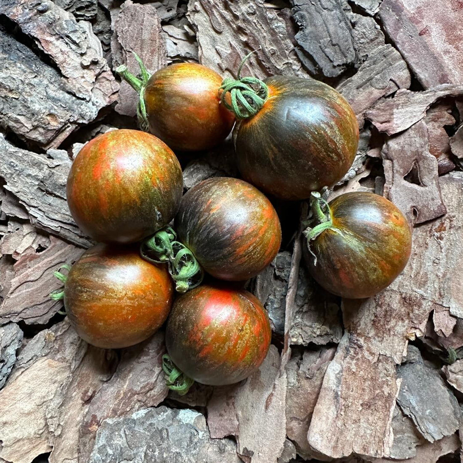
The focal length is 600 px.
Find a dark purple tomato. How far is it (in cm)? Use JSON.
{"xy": [297, 139], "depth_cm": 20.0}
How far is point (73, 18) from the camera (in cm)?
23.9
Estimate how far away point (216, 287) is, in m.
0.212
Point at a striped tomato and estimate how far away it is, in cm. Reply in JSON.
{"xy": [124, 186], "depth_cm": 19.0}
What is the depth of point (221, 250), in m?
0.200
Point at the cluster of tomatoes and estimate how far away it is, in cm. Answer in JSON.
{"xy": [217, 218], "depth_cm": 20.0}
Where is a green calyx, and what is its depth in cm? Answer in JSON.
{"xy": [137, 88], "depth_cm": 22.2}
